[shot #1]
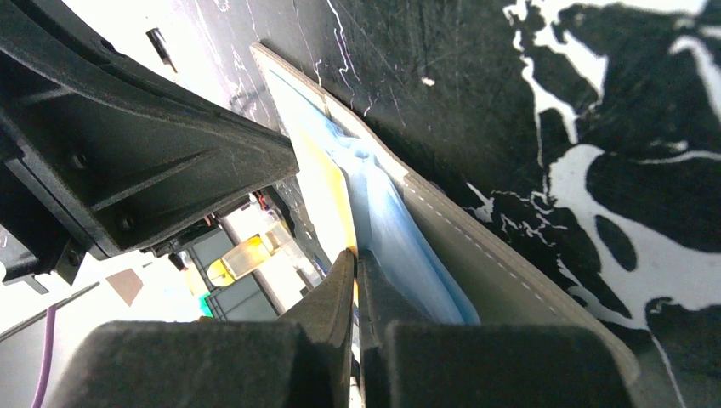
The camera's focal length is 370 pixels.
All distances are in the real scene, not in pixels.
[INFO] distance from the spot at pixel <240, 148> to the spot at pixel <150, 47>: 23.0in
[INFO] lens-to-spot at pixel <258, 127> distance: 6.2in
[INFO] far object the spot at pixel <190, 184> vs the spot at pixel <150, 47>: the spot at pixel <150, 47>
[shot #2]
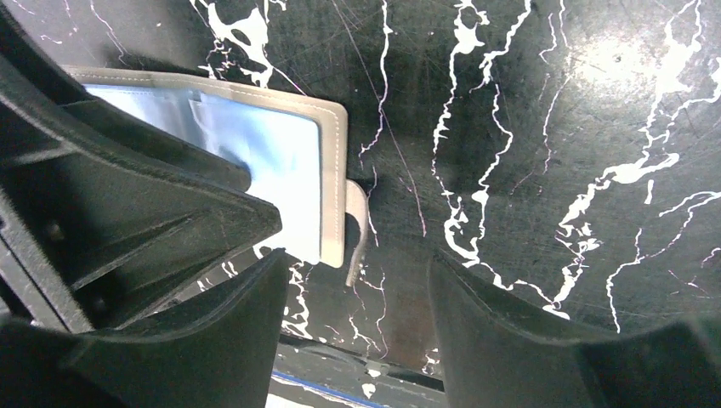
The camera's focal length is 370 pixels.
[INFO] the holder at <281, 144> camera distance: 7.2in
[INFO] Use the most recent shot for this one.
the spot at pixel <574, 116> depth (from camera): 5.3in
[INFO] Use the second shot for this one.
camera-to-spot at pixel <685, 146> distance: 5.1in
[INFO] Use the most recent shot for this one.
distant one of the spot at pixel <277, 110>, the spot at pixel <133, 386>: the spot at pixel <277, 110>
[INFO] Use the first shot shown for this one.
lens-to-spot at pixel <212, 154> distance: 5.7in
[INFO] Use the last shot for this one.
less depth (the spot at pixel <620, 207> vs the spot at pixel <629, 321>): the spot at pixel <620, 207>
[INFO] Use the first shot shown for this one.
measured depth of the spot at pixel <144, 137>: 5.2in
